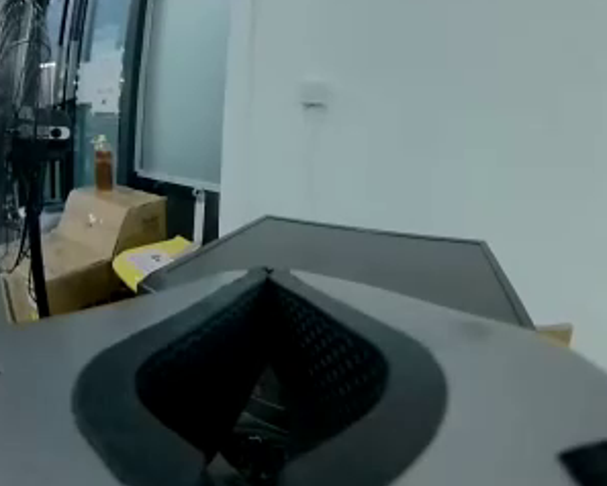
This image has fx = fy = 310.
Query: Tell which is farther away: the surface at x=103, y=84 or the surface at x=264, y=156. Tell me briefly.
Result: the surface at x=103, y=84
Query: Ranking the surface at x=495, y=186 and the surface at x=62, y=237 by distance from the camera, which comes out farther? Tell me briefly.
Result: I think the surface at x=62, y=237.
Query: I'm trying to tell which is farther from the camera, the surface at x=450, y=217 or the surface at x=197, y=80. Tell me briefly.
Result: The farther one is the surface at x=197, y=80.
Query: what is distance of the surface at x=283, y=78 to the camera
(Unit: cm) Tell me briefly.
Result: It's roughly 102.1 cm from the lens.
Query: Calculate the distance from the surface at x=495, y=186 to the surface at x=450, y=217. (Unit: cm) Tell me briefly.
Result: Around 17.5 cm, point to point.
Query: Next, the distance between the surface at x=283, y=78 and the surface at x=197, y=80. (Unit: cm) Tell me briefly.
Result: They're about 76.3 cm apart.
